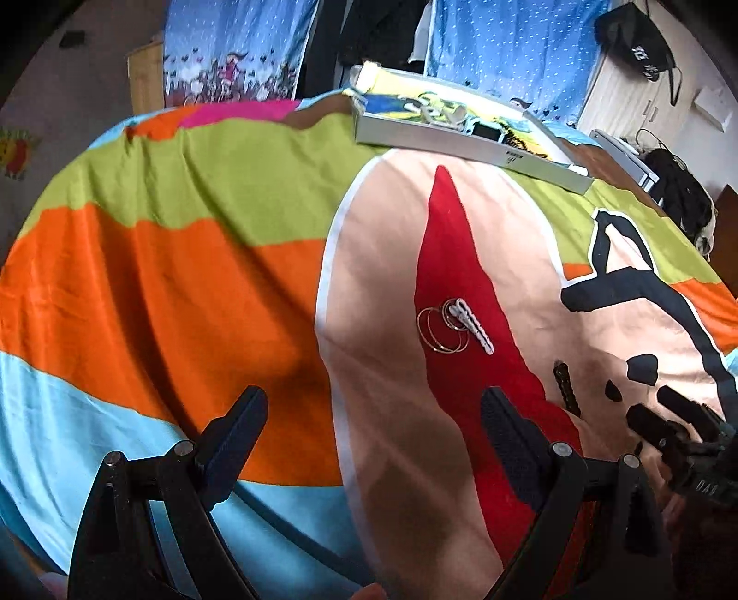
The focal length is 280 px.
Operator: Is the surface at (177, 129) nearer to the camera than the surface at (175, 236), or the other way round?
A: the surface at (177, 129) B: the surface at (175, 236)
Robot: B
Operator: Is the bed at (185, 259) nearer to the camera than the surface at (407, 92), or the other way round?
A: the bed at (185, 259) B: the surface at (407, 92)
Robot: A
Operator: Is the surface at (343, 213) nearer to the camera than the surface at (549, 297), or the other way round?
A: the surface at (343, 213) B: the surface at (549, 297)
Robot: A
